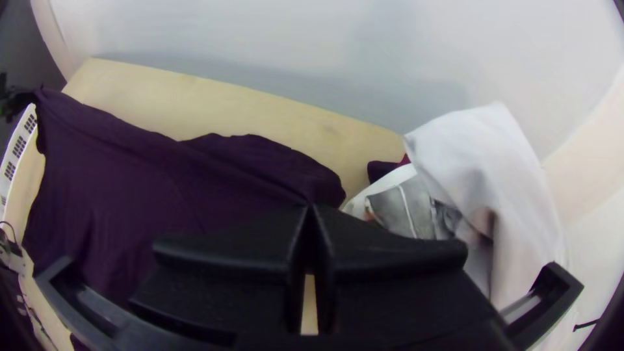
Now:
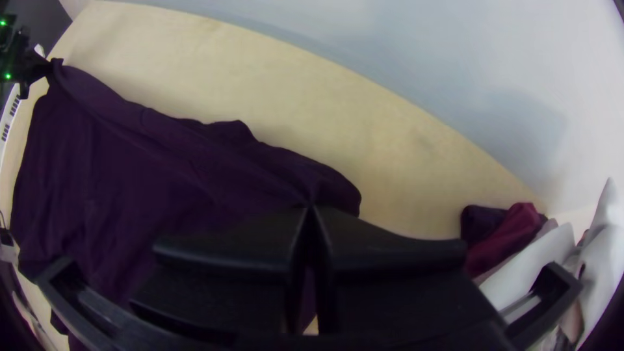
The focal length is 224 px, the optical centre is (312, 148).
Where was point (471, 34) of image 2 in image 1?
[337, 46]
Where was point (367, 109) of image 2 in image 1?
[276, 112]
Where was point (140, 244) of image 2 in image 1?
[139, 207]
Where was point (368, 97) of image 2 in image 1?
[277, 106]
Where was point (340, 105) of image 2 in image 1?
[259, 113]
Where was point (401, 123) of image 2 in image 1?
[300, 117]
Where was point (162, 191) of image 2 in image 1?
[155, 172]
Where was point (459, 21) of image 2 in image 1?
[326, 40]
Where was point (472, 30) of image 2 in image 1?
[337, 44]
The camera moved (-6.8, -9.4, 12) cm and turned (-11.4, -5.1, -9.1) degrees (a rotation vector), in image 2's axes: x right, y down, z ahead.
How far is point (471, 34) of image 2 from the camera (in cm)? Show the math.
Same point in image 1: (337, 46)
Lens distortion: too large to triangulate
Estimated depth ≈ 16.6 cm
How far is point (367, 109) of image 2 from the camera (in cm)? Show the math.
Same point in image 1: (276, 112)
Lens distortion: small
Without the rotation = (276, 112) rotated by (11.4, 5.1, 9.1) degrees = (305, 61)
Disparity in x = 305 − 367 = -62 px
Pixels from centre = 305 − 312 = -7 px
Depth = (focal length × move right − pixels from centre × move ahead) ÷ disparity = (224 × (-6.8) − (-7) × 12) ÷ (-62) = (-1523.2 − (-84)) ÷ (-62) = -1439.2 ÷ (-62) = 23.2 cm
